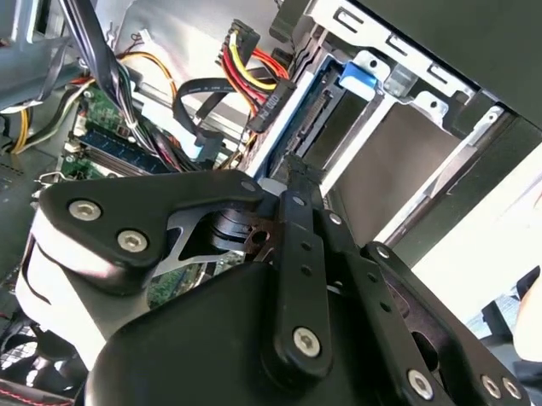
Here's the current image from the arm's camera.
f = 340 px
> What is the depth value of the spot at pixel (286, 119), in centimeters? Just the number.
17
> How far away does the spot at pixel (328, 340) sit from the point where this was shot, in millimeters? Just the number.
66
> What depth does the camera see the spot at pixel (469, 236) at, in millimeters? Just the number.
388
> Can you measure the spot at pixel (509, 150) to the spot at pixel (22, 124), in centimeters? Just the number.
35
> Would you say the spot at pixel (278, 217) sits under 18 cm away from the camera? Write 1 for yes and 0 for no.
1
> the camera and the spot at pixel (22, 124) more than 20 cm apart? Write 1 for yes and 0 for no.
1
